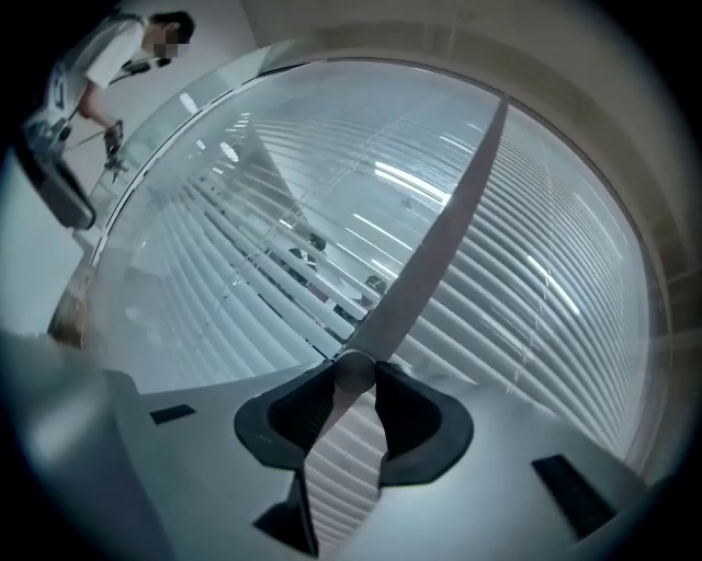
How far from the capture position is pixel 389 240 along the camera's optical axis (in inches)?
6.34

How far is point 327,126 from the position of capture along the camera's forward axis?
0.837ft

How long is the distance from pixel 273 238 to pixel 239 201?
0.373ft

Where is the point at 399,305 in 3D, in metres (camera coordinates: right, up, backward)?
(0.037, -0.020, -0.123)

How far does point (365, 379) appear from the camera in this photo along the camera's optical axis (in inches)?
4.08

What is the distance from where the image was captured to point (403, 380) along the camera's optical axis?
0.08 m

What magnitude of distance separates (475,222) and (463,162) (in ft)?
0.38

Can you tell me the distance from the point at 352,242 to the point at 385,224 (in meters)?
0.04

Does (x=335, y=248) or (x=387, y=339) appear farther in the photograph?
(x=335, y=248)

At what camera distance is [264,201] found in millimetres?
210

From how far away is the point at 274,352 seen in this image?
0.14 metres

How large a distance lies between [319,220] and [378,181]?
9.1cm

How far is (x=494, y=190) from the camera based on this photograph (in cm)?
15.8

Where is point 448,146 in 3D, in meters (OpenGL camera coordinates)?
(0.150, 0.208, -0.196)

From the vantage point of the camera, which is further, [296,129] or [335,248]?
[296,129]

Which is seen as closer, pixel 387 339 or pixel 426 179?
pixel 387 339

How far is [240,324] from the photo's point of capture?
0.15 metres

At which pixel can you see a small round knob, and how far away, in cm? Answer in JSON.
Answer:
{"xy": [353, 374], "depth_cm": 10.5}
